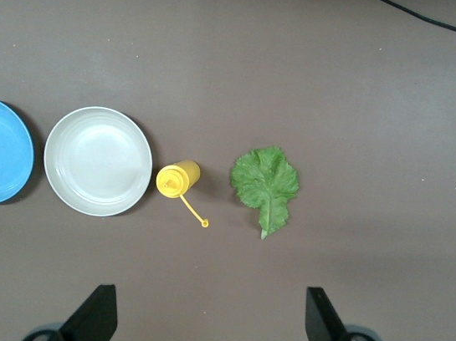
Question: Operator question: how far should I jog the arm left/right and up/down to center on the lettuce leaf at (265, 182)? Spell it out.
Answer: right by seven centimetres / up by zero centimetres

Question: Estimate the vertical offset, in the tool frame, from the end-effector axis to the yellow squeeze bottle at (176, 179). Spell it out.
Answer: up by two centimetres

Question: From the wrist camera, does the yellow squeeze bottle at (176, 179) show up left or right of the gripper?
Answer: left

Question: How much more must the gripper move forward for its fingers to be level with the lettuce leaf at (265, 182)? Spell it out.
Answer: forty-three centimetres

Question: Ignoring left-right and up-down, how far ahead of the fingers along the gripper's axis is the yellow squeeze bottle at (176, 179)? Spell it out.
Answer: twenty-nine centimetres

